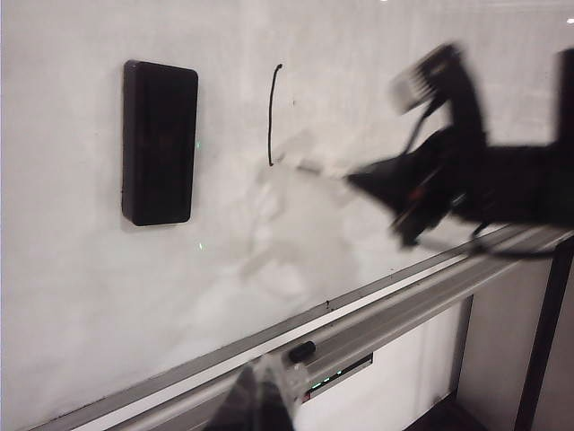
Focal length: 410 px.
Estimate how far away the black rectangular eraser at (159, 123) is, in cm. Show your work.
Actual size ~ 12.4 cm
Edge pixels: (158, 224), (161, 65)
Size in the image = sqrt((161 - 158)**2 + (224 - 65)**2) = 159 px
Distance = focal length * actual size / size in the image = 410 * 12.4 / 159 = 32.0 cm
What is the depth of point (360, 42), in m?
0.444
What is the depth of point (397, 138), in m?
0.534
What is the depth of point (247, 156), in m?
0.398
